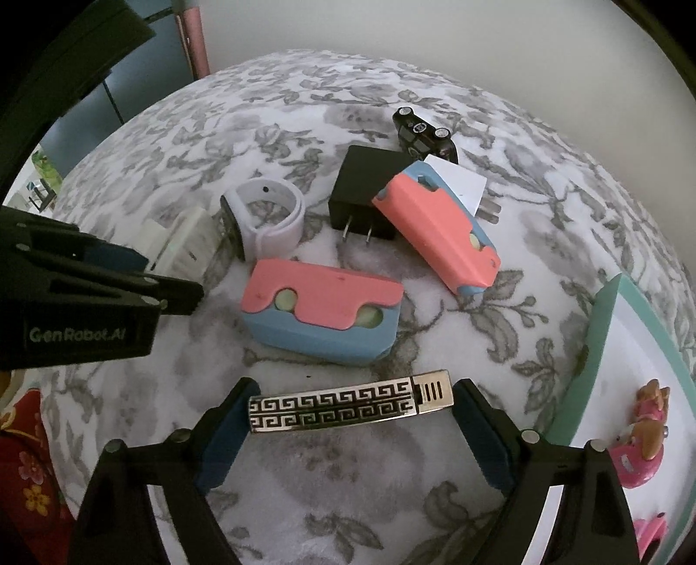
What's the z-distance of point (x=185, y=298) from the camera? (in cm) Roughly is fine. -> 12 centimeters
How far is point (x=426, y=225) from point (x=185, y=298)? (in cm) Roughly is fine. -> 12 centimeters
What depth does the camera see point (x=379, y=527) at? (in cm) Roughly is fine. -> 9 centimeters
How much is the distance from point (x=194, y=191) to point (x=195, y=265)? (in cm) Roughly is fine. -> 9 centimeters
